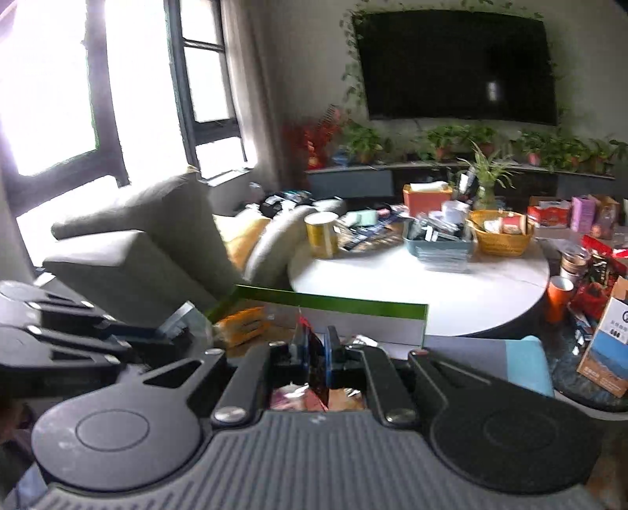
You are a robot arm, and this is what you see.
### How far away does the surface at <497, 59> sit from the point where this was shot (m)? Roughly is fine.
Looking through the camera, the surface at <497, 59> is about 1.5 meters away.

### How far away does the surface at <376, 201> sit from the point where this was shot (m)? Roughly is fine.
Looking through the camera, the surface at <376, 201> is about 2.2 meters away.

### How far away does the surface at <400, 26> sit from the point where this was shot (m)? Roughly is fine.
Looking through the camera, the surface at <400, 26> is about 1.6 meters away.

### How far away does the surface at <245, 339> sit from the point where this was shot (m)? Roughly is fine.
Looking through the camera, the surface at <245, 339> is about 0.4 meters away.

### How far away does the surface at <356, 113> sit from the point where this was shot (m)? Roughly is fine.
Looking through the camera, the surface at <356, 113> is about 2.1 meters away.

